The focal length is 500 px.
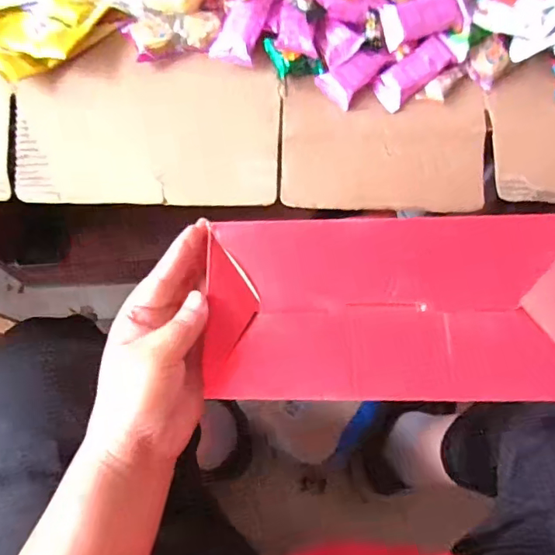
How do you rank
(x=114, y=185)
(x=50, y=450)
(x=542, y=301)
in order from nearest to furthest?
(x=542, y=301) → (x=50, y=450) → (x=114, y=185)

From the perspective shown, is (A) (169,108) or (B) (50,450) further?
(A) (169,108)

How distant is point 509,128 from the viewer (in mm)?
550

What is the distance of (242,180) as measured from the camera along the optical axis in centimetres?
53.0

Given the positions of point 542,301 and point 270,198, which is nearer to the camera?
point 542,301

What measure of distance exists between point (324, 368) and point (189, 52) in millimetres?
382

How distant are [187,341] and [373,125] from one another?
1.095ft

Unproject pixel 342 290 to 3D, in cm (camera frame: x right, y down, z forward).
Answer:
(4.6, 0.9, 35.4)

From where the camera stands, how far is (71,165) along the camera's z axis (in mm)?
526

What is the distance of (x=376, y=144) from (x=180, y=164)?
0.695 feet

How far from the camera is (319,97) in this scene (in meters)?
0.534

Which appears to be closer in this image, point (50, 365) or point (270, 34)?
point (50, 365)

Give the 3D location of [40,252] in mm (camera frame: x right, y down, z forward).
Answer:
(-381, -40, 790)

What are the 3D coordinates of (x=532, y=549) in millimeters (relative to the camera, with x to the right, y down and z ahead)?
(213, 228, 416)

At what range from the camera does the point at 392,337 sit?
1.136ft

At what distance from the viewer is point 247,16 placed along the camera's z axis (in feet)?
1.718

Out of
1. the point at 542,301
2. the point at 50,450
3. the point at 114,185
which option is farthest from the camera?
the point at 114,185

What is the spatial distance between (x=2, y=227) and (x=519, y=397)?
73.6 centimetres

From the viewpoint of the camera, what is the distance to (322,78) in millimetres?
532

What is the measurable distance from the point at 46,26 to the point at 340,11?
30.9 centimetres

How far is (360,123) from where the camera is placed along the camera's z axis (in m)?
0.534

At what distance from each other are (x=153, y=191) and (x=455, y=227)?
31.5 centimetres

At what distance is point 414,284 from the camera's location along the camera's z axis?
13.91 inches
